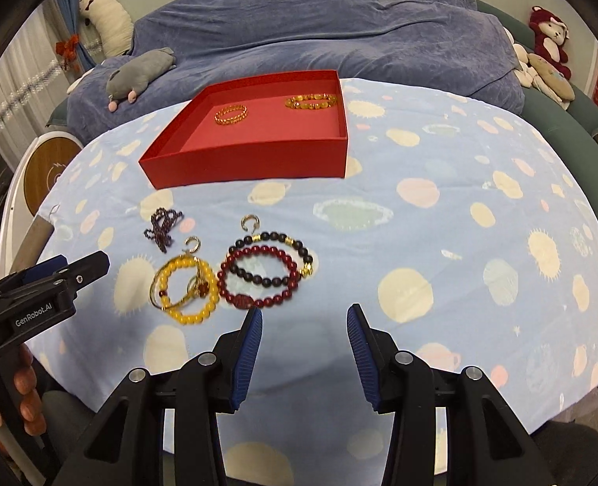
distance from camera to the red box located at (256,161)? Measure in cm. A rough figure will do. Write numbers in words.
twenty-four centimetres
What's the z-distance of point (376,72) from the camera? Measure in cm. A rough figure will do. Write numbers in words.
seventy centimetres
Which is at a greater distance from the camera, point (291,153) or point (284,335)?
point (291,153)
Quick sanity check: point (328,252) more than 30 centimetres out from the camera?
no
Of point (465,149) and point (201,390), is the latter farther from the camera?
no
